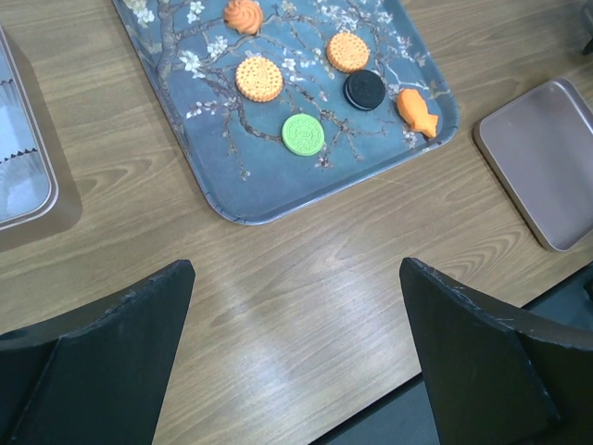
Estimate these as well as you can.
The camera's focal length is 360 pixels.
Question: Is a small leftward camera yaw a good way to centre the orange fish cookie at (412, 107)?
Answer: No

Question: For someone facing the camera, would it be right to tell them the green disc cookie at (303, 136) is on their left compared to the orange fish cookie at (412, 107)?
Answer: No

